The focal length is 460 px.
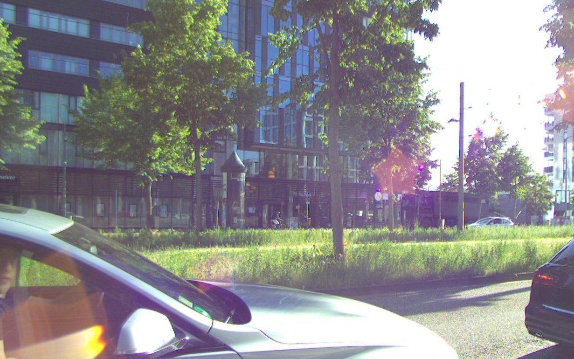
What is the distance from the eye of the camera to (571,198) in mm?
50810

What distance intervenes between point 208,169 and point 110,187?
28.5 feet

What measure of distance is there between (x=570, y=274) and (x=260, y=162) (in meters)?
55.2

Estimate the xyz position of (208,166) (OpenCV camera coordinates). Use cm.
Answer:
(-753, -115, 4582)

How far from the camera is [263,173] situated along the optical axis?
5842cm

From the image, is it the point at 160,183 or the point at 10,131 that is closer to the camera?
the point at 10,131

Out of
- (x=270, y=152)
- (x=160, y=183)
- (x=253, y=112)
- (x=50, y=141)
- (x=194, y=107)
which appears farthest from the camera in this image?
(x=270, y=152)

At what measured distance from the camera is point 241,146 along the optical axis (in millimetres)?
47510

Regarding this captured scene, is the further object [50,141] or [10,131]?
[50,141]

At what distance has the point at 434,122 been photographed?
2328cm

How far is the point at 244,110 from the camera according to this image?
21.3m

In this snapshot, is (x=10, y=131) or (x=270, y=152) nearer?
(x=10, y=131)

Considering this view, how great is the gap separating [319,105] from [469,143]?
37210mm

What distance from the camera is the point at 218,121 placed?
19378 millimetres

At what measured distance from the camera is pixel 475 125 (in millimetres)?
42951

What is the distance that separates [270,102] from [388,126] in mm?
13803

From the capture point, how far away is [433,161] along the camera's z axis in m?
37.2

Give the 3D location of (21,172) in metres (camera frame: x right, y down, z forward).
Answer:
(-21.26, -0.45, 39.29)

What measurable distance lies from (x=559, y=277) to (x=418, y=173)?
34913 mm

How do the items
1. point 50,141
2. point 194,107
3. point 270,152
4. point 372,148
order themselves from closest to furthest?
point 194,107 → point 372,148 → point 50,141 → point 270,152

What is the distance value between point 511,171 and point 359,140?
11366 mm

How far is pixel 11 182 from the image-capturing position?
1527 inches

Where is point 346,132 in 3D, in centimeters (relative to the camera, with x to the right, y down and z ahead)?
(281, -214, 2153)
